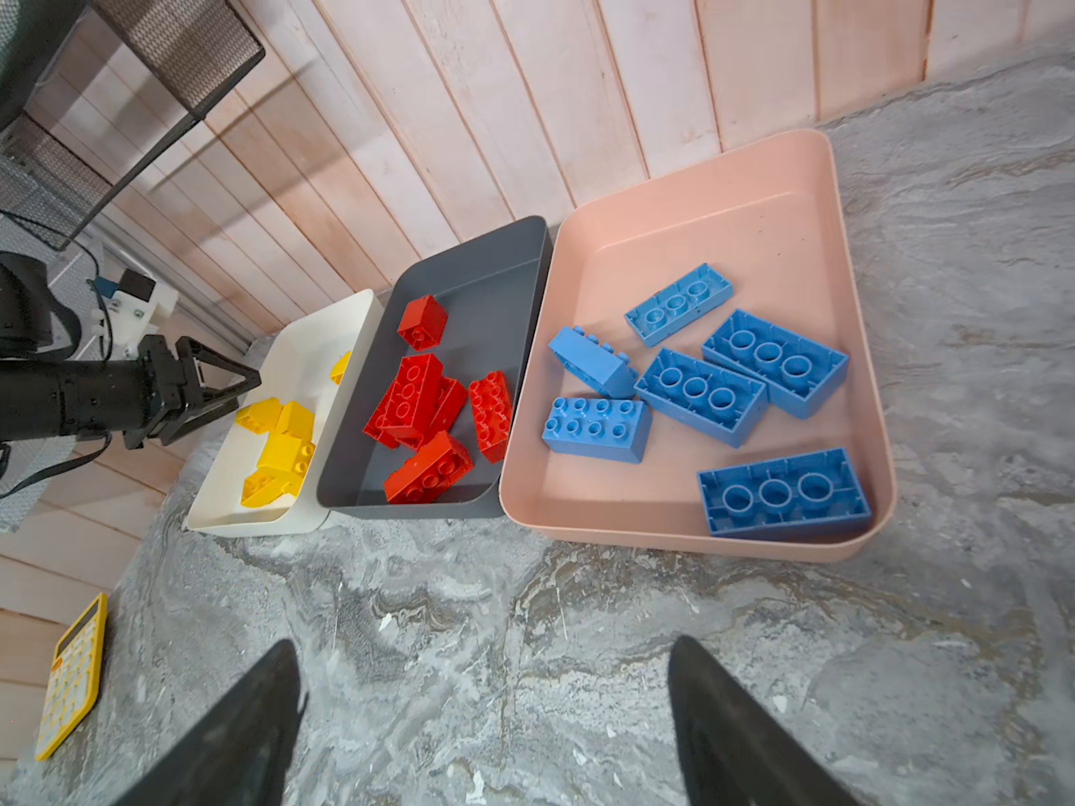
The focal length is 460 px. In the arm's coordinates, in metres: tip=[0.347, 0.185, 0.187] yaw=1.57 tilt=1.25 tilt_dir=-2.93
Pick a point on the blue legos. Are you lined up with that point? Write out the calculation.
Blue legos: at (699, 397)
Going straight down, the gripper lands at: (683, 750)
Offset right in the picture ≈ 0.059 m
Offset up in the picture ≈ 0.148 m
Picture right, in the arm's axes = (cos(yaw), sin(yaw)) = (cos(1.57), sin(1.57)) = (0.001, 1.000)
Picture up, in the arm's axes = (-sin(yaw), cos(yaw)) = (-1.000, 0.001)
Move = offset right * picture right + offset up * picture up = 0.059 * (0.001, 1.000) + 0.148 * (-1.000, 0.001) = (-0.148, 0.059) m
New position = tip + move = (0.347, 0.185) + (-0.148, 0.059) = (0.199, 0.244) m
Length of the move = sqrt((-0.148)^2 + 0.059^2) = 0.159 m
Lined up (within 0.02 m)? 0.159 >= 0.02, so no
